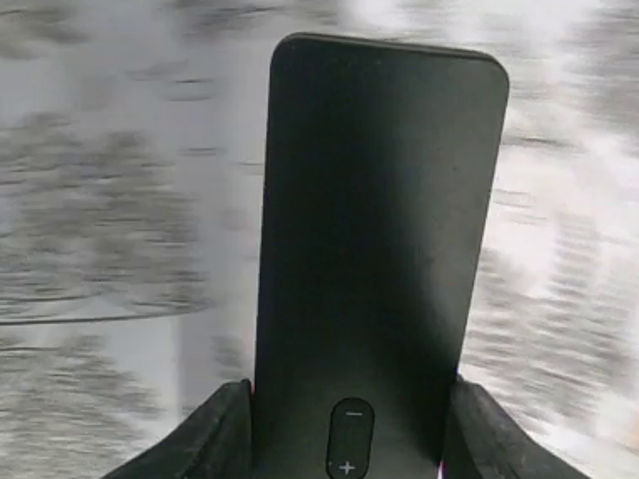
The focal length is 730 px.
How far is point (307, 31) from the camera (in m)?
0.165
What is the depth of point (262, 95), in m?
0.167
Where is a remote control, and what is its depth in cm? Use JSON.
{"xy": [386, 110], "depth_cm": 11.4}
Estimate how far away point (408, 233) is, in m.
0.123
